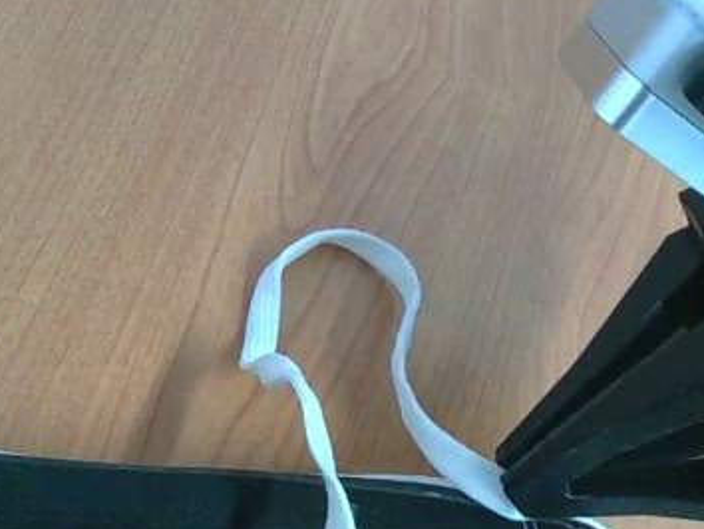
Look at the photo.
**Question:** Which one's further back, the surface at column 516, row 239 or the surface at column 424, row 374?
**Answer:** surface at column 516, row 239

**Question:** Quick one: depth of the surface at column 144, row 78? Report lengths in millimeters. No need to be exact. Digits only.
**Answer:** 249

**Question:** how far behind the surface at column 32, row 233, depth-wise, is the surface at column 420, row 317? Report lengths in millimeters. No need to be exact. Digits only.
**Answer:** 38

**Question:** The surface at column 277, row 263 or the surface at column 673, row 394, which one's closer?
**Answer:** surface at column 673, row 394

